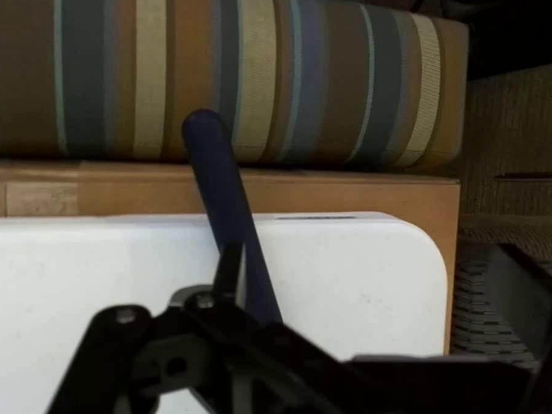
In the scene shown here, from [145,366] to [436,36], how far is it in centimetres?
32.2

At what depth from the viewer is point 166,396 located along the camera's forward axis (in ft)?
0.835

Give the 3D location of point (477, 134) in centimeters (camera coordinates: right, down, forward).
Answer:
(44.6, -16.2, 98.4)

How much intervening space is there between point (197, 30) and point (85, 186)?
12.0cm

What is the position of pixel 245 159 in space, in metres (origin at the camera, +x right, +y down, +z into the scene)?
(-0.022, -0.034, 0.320)

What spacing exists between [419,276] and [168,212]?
0.166 m

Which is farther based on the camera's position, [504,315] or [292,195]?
[292,195]

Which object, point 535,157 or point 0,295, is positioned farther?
point 535,157

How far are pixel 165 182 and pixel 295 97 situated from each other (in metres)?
0.105

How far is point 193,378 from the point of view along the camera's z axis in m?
0.115

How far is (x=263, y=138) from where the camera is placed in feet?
1.018

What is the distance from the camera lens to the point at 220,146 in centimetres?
23.0

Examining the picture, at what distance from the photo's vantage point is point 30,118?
273 millimetres

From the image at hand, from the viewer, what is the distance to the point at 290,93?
304 millimetres

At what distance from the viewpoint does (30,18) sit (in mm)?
263

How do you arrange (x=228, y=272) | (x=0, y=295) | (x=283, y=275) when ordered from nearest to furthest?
(x=228, y=272) → (x=0, y=295) → (x=283, y=275)

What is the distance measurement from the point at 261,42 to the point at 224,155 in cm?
10.7

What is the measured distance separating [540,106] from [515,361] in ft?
2.745

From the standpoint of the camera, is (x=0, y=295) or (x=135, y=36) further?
(x=135, y=36)

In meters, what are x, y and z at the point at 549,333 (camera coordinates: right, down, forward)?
(0.076, 0.035, 0.122)

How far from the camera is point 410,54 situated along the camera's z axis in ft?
1.067

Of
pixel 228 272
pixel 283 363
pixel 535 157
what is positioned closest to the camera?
pixel 283 363

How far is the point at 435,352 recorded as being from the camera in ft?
0.992
